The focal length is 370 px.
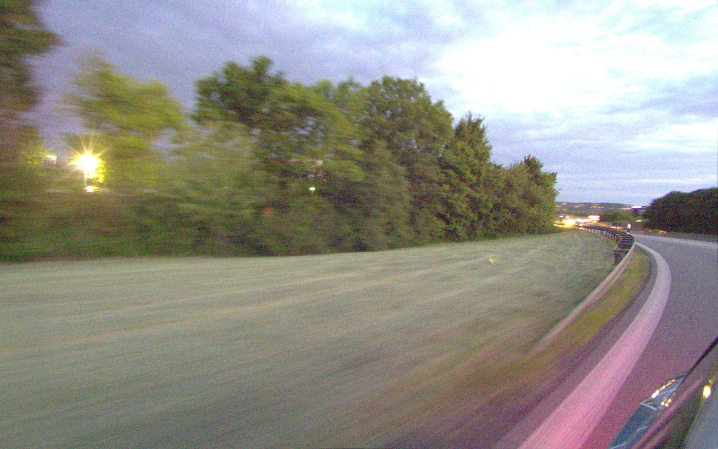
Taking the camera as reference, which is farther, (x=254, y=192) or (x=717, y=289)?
(x=254, y=192)

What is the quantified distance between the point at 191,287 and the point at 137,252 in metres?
10.6

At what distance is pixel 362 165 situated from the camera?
23584mm

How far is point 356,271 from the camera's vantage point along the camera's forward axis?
34.4 ft

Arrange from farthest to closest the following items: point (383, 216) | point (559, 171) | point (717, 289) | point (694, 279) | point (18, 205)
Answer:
point (559, 171) > point (383, 216) > point (18, 205) > point (694, 279) > point (717, 289)

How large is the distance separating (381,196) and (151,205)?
11.8 metres

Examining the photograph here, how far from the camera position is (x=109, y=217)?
53.3 feet

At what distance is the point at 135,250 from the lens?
16.3 meters

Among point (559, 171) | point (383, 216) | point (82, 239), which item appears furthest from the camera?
point (559, 171)

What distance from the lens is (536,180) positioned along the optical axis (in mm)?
43379

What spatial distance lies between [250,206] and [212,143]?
370cm

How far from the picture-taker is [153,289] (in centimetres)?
751

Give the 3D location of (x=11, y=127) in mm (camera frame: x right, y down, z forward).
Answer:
(-14045, -3682, 15222)

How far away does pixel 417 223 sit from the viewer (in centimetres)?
2758

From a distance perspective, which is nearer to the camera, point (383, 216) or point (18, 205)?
point (18, 205)

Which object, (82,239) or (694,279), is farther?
(82,239)

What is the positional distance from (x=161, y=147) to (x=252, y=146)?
5658 mm

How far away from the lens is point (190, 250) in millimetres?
18036

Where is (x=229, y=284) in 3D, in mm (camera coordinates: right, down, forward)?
(-2715, 1350, 8101)

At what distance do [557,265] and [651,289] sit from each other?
3412 mm

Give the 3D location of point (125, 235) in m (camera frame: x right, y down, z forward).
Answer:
(-9.95, 0.66, 16.17)

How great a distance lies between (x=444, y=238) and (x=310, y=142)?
1417 cm

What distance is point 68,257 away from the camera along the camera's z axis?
15285mm
